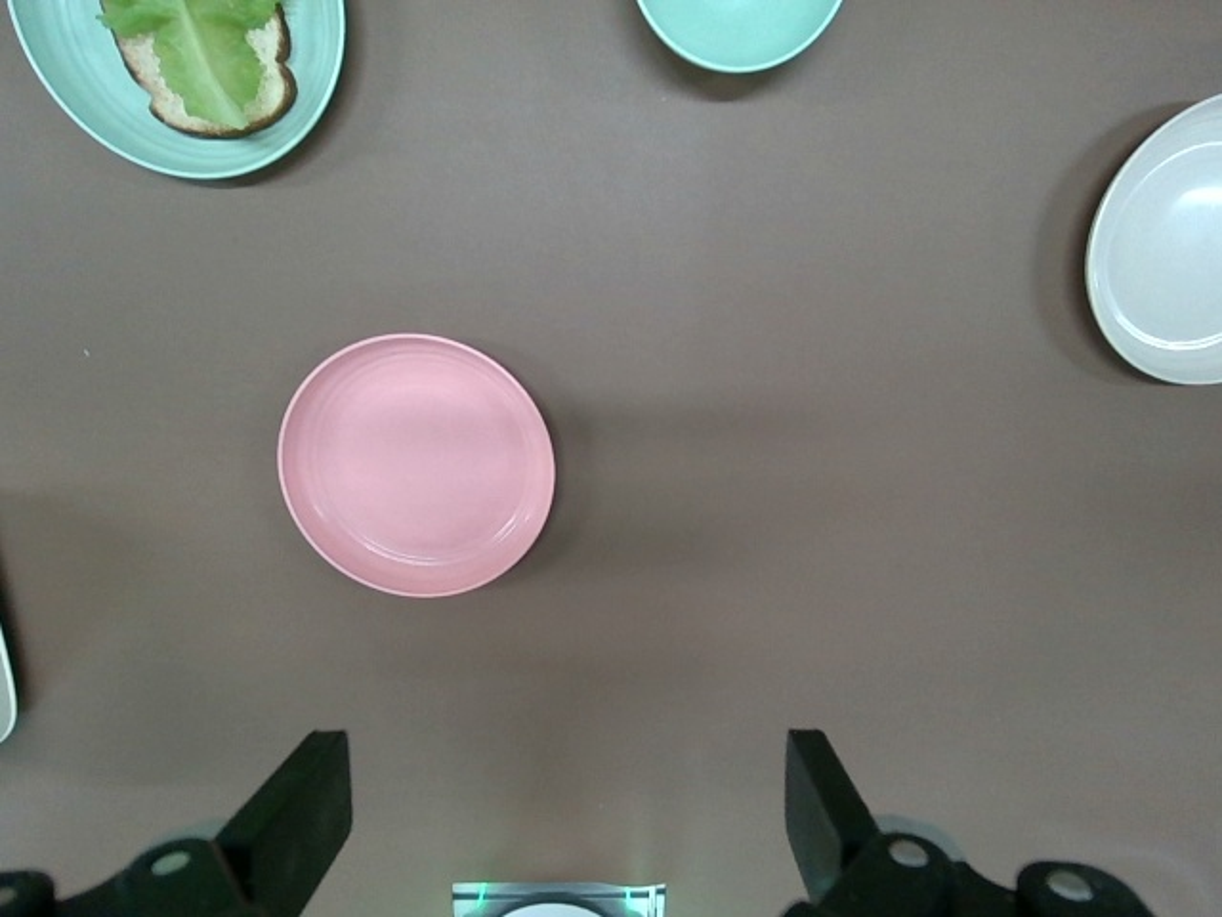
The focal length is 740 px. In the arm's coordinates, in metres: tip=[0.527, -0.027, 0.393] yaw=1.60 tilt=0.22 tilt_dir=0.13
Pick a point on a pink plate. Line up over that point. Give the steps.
Pink plate: at (417, 465)
Spot straight below the gripper: (589, 387)
Error right in the image: about -0.131 m
Error up in the image: about -0.055 m
Image right, in the arm's axes = (cos(yaw), sin(yaw)) = (cos(1.60), sin(1.60)) = (-0.029, 1.000)
Image up, in the arm's axes = (-sin(yaw), cos(yaw)) = (-1.000, -0.029)
Move = error right * image right + error up * image up = -0.131 * (-0.029, 1.000) + (-0.055) * (-1.000, -0.029) = (0.059, -0.129) m
Goal = tip + move = (0.527, -0.027) + (0.059, -0.129) = (0.586, -0.156) m
Length of the move = sqrt(0.059^2 + (-0.129)^2) = 0.142 m
Already lined up (within 0.02 m)? 0.142 >= 0.02, so no
